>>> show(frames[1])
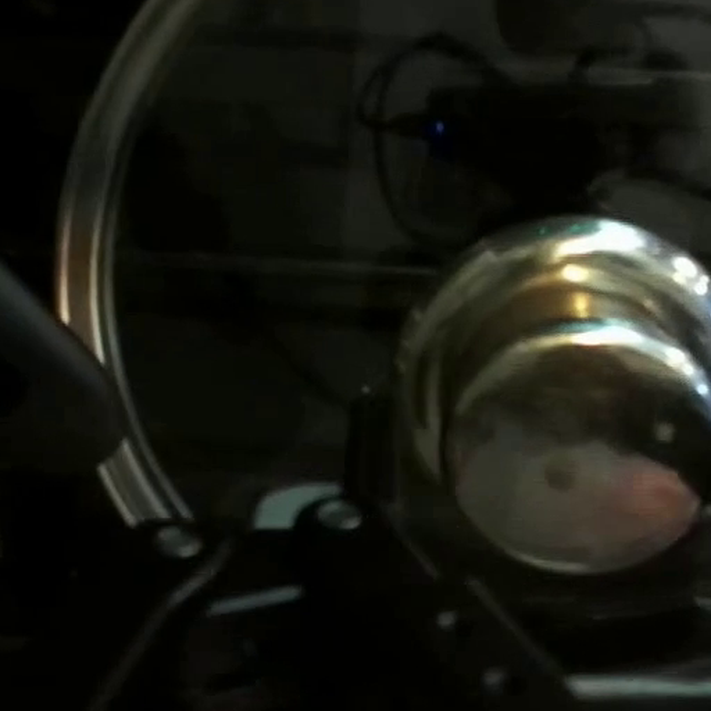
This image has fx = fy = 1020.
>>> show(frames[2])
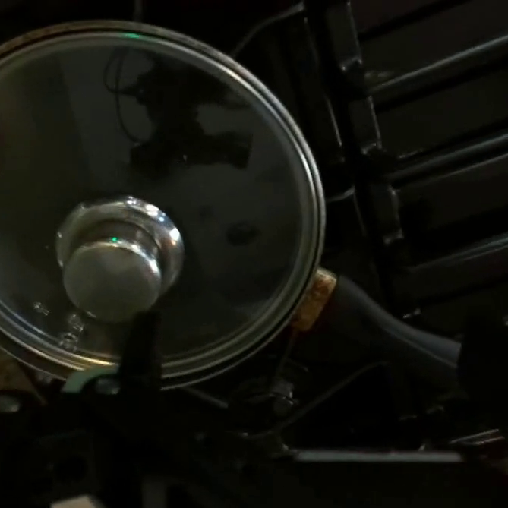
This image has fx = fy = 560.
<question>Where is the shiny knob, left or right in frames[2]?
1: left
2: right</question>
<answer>1</answer>
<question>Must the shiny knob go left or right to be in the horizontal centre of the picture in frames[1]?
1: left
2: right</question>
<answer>1</answer>
